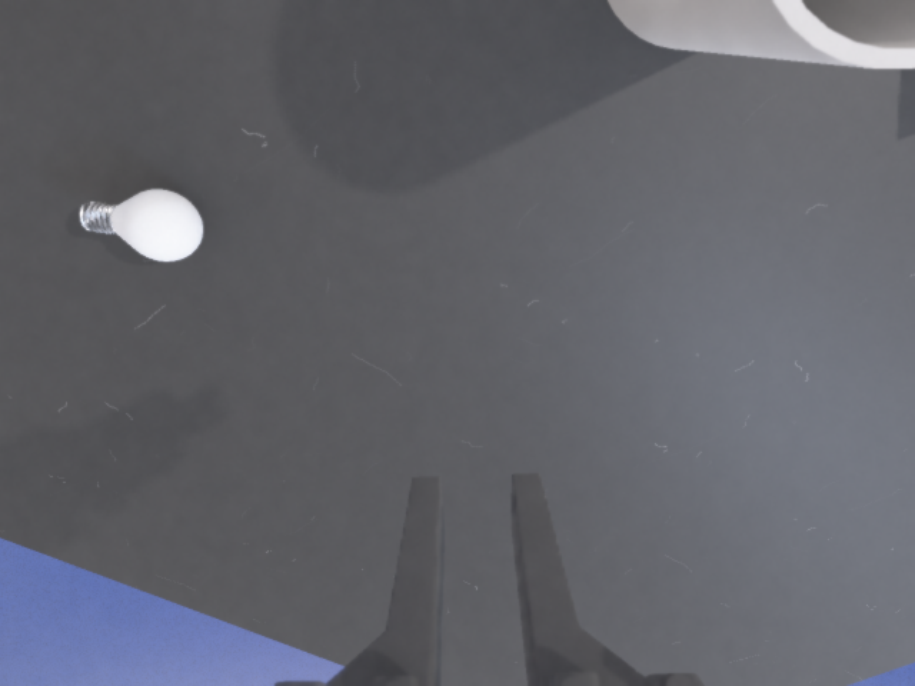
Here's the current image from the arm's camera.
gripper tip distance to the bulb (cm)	15.6
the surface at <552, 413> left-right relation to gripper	right
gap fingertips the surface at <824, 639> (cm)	44.4
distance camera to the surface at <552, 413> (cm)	25.9
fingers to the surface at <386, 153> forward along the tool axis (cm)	12.5
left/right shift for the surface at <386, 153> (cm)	3.2 left
